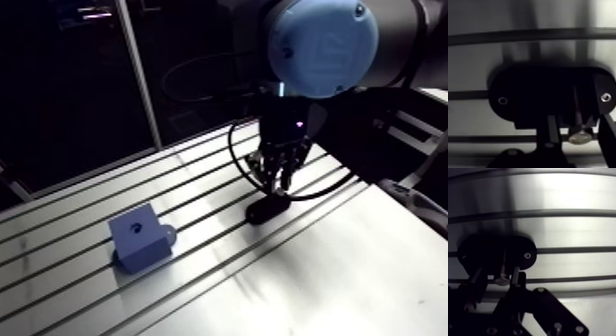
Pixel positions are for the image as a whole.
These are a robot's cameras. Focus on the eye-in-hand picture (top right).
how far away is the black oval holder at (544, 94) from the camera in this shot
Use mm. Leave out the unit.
206

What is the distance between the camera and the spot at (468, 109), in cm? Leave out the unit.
23.0

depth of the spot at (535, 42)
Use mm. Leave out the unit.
198

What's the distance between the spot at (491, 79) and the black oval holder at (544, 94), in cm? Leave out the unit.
4.4

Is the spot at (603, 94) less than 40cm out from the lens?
Yes

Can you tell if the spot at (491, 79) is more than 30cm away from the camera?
No

